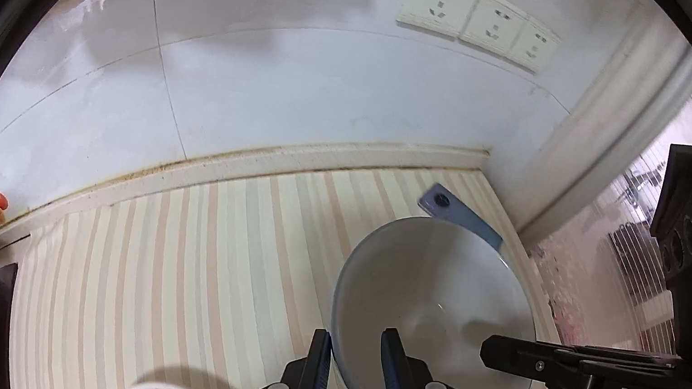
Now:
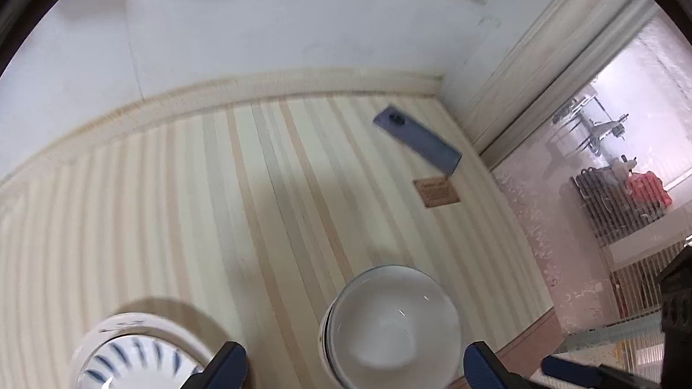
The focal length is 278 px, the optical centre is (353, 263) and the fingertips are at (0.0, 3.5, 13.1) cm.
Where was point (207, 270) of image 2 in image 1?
[243, 348]
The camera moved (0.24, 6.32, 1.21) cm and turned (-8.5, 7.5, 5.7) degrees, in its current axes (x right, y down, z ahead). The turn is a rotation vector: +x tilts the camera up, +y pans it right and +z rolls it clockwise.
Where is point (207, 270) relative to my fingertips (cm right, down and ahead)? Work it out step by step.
In image 1: (243, 348)
Lens distortion: too large to triangulate
Estimated depth: about 27.3 cm
Right of the camera: about -16.0 cm
Down from the camera: about 0.7 cm
Offset = (right, down, depth) - fingertips = (-16.0, 0.7, 27.3) - (0.0, 3.5, 13.1) = (-16.0, -2.8, 14.2) cm
Between the fingers? no
